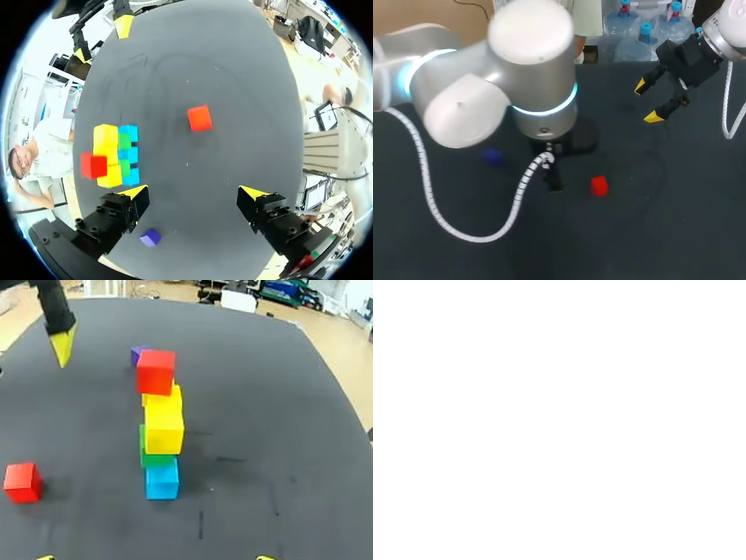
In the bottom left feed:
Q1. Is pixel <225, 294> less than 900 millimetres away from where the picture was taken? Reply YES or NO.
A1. NO

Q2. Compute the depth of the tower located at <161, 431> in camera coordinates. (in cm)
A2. 21.5 centimetres

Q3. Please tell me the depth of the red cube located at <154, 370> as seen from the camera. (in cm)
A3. 22.5 centimetres

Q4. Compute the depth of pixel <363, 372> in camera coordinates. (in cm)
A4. 228.4 centimetres

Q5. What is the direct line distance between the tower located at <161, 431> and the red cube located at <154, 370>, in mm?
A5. 52 millimetres

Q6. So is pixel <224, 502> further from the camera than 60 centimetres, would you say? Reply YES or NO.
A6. NO

